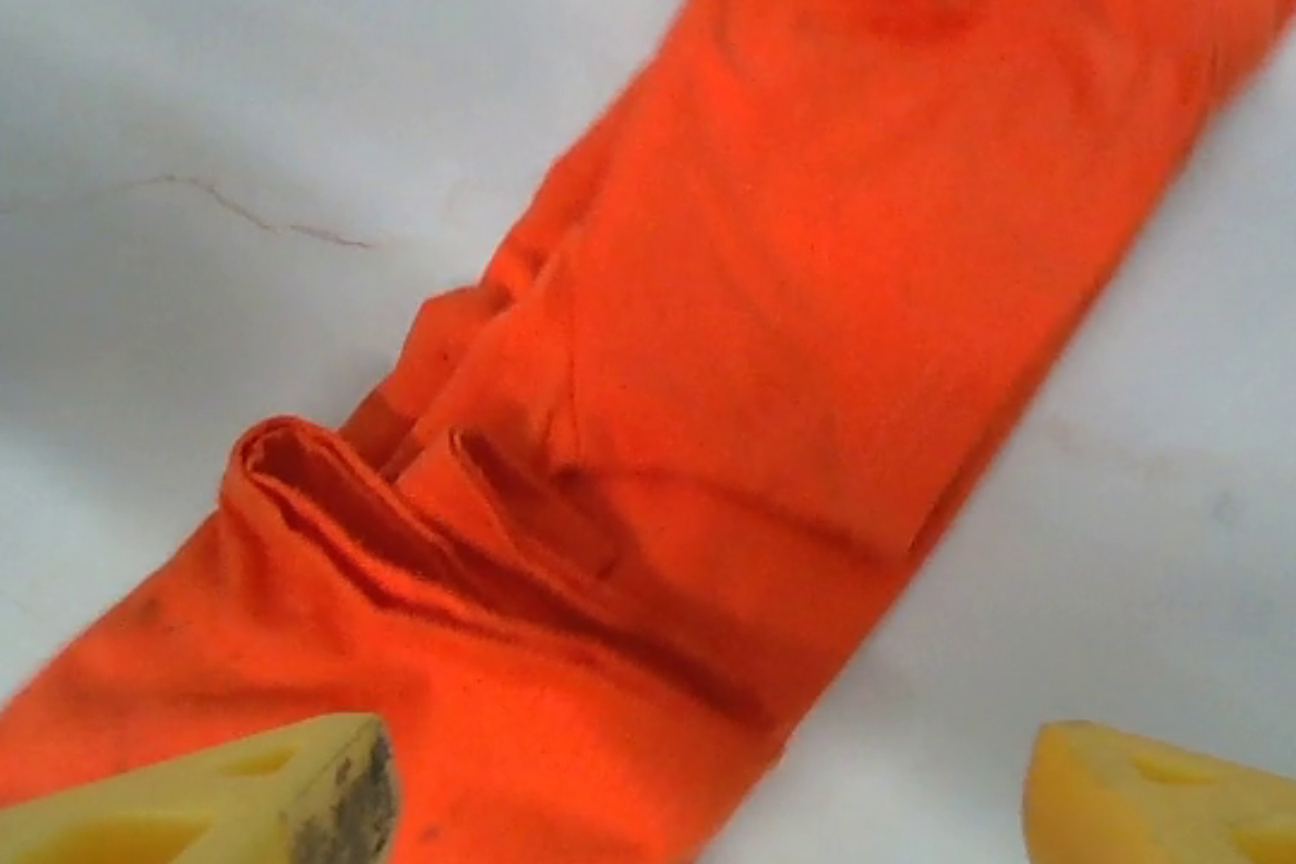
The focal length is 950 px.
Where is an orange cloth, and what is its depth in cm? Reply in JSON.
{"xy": [728, 404], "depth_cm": 21.6}
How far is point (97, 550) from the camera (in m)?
0.230
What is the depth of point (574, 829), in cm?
17.4
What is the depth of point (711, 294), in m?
0.224
